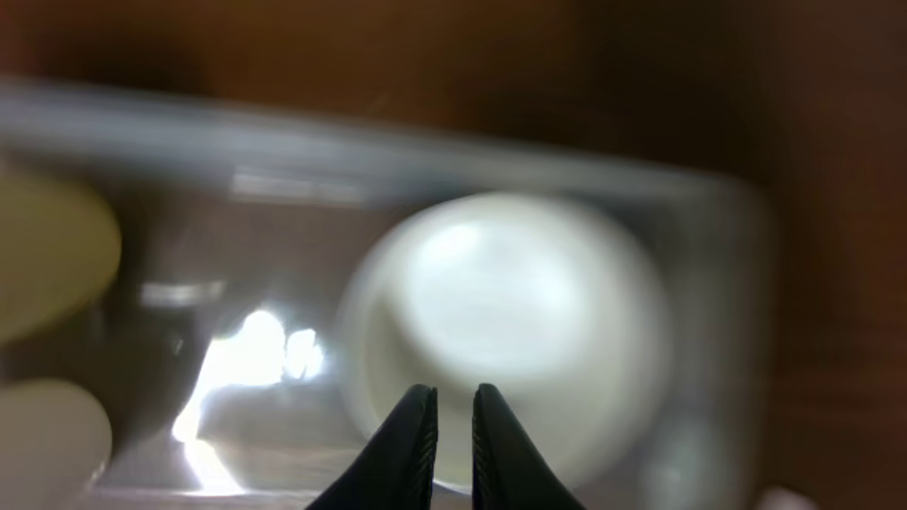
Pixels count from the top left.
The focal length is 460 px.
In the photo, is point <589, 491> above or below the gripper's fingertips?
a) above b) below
b) below

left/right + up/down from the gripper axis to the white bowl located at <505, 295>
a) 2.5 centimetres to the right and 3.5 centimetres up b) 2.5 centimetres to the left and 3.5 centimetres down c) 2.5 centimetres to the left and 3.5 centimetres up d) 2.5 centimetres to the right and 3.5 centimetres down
d) 2.5 centimetres to the right and 3.5 centimetres down

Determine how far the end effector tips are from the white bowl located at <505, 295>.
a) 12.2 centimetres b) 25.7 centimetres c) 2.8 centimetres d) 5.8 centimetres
a) 12.2 centimetres

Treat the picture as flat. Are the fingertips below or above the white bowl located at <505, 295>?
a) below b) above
a) below

